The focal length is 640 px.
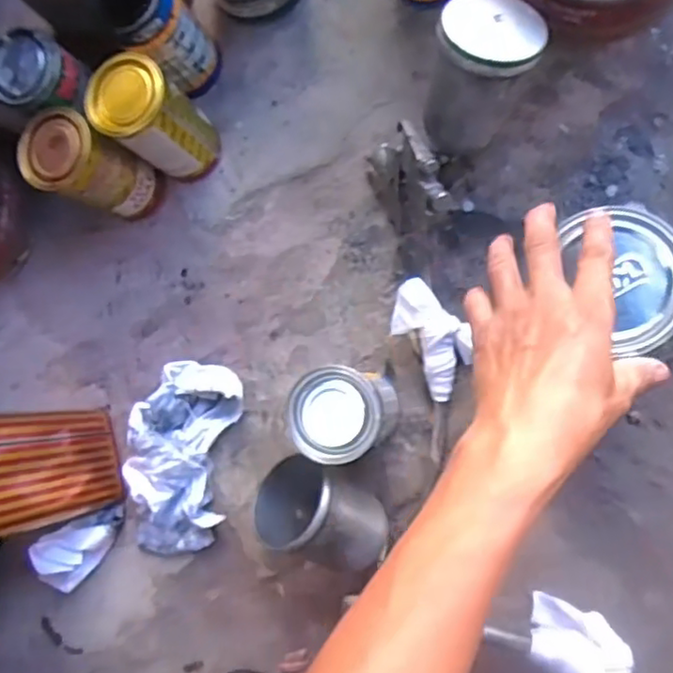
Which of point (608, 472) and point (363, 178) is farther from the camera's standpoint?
point (363, 178)

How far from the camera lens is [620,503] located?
0.56 metres

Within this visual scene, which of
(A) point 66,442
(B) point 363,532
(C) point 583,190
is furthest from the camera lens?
(A) point 66,442

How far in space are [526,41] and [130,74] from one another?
33.6cm

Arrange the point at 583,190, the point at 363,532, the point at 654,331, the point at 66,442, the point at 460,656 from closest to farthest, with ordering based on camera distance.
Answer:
1. the point at 460,656
2. the point at 654,331
3. the point at 363,532
4. the point at 583,190
5. the point at 66,442

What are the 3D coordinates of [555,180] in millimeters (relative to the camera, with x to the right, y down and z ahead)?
(205, -145, 596)

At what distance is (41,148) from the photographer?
0.58m

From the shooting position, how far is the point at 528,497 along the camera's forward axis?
0.33m

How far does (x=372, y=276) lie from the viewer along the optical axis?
631 millimetres

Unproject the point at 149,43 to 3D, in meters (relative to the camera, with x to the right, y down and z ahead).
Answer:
(-0.176, -0.276, 0.602)

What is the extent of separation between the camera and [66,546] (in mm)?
625

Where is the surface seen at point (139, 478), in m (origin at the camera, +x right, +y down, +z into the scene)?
(-0.194, 0.140, 0.629)

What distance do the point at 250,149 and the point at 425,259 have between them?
0.22 m

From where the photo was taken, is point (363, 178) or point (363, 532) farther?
point (363, 178)

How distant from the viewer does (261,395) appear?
0.64 metres

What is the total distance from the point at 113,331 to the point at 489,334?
0.46 metres

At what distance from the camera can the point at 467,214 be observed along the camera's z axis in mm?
613

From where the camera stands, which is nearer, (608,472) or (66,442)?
(608,472)

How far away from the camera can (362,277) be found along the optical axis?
0.63m

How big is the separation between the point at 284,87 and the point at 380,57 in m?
0.10

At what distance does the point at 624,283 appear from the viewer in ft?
1.49

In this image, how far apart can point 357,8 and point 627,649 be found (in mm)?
659

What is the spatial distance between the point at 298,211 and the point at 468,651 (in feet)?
1.50
